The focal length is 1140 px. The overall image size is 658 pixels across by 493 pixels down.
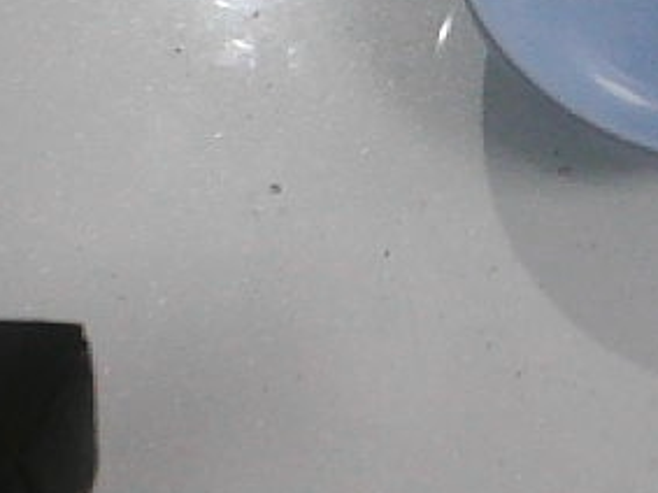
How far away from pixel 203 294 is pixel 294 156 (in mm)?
43

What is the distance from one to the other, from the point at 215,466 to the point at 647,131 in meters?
0.14

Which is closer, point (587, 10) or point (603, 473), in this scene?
point (603, 473)

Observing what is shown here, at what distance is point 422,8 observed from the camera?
1.039 feet

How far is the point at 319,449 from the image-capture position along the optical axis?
28.6 centimetres

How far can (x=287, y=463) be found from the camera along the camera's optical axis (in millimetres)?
286

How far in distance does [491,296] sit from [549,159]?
41 mm

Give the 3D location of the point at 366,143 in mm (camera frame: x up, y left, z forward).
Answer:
(28, -10, 307)

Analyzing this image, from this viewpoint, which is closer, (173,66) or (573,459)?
(573,459)

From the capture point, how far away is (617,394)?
28.4cm

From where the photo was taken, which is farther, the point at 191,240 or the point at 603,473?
the point at 191,240

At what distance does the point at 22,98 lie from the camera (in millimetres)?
317

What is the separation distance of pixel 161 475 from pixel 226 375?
0.03 meters

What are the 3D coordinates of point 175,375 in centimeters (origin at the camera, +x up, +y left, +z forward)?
(-3.2, 3.8, 29.3)

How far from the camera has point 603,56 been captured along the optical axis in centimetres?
30.9

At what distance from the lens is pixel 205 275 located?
300 millimetres

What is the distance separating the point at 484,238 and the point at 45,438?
211 mm

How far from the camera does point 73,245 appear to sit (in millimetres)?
304

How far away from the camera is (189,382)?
29.3 cm

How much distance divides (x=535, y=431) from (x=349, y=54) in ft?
0.37

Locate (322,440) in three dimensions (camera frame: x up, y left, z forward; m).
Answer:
(-0.047, 0.001, 0.287)
